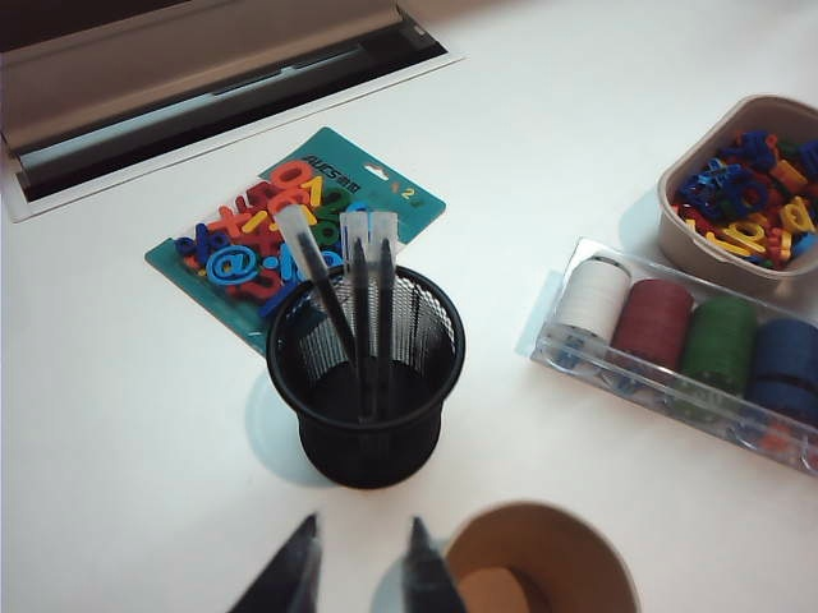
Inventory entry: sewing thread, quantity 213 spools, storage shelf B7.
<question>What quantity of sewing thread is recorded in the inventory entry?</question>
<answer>The recorded quantity of sewing thread is 213 spools.</answer>
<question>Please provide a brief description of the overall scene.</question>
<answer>A black mesh holder containing several pens stands near the center, in front of a teal package of colorful plastic symbols. To the right are a clear case of thread spools and a light-colored container filled with colorful plastic pieces. A round brown container is partly visible at the bottom edge, near the dark tips of a gripper.</answer>
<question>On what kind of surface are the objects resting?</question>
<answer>The objects are resting on a smooth white surface.</answer>
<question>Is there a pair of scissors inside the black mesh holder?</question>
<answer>No, there are no scissors in the black mesh holder.</answer>
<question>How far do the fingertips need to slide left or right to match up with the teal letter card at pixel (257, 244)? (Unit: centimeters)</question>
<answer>left by 10.6 cm</answer>
